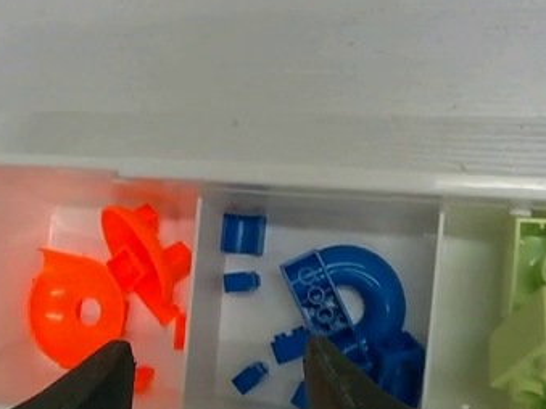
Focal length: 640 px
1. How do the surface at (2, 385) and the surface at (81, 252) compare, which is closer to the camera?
The surface at (2, 385).
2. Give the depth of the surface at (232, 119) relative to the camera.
28.0 cm.
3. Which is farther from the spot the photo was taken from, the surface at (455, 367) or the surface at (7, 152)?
The surface at (7, 152).
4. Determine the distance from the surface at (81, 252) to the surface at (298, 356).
11.2 cm.
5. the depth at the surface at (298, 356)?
24.7 cm.
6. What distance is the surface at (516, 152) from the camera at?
25.1 cm.
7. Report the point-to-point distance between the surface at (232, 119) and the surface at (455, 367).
13.7 cm.
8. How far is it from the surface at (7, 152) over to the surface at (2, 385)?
11.6 cm.
